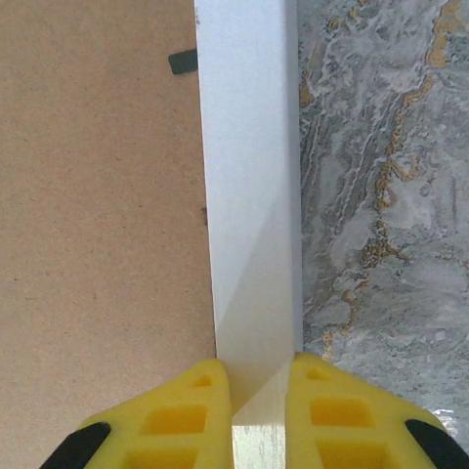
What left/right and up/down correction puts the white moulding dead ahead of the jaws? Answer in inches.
0.1 inches left and 3.0 inches up, roughly.
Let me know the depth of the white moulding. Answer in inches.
3.2 inches, roughly.
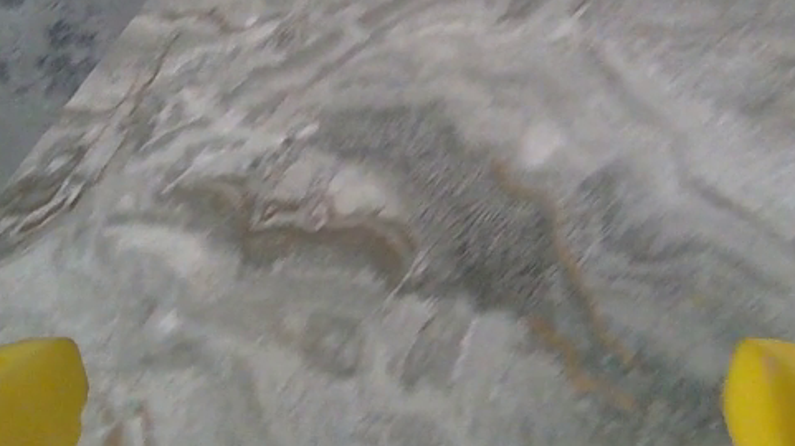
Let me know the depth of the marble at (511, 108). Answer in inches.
7.5 inches, roughly.
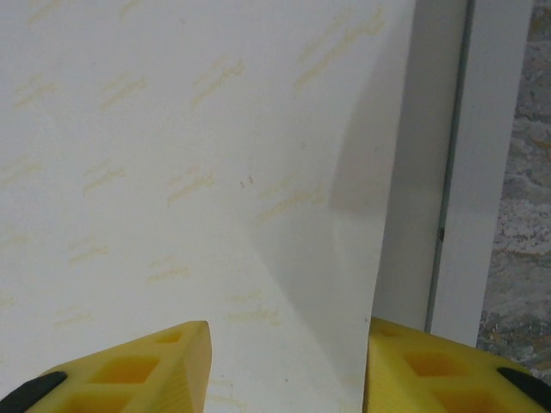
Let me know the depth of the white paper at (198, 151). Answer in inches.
6.1 inches, roughly.
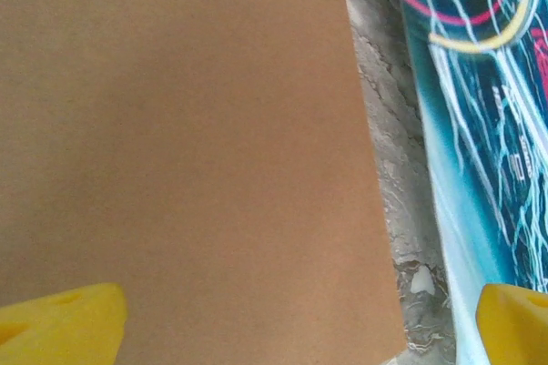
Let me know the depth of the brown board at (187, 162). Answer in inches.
6.3 inches, roughly.
